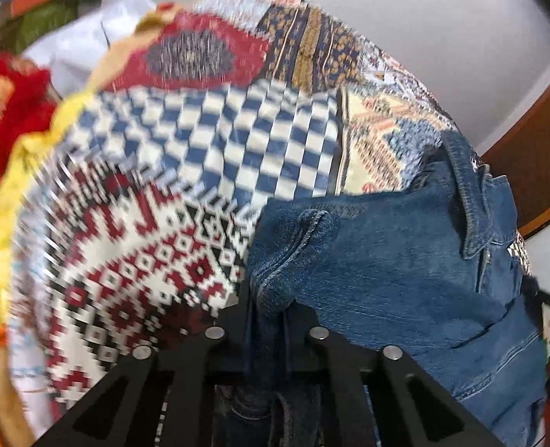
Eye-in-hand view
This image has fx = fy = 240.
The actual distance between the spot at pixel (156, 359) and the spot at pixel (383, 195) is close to eighteen centimetres.
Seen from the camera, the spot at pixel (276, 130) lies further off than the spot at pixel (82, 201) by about seven centimetres.
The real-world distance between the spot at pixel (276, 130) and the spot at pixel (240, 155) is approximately four centimetres.
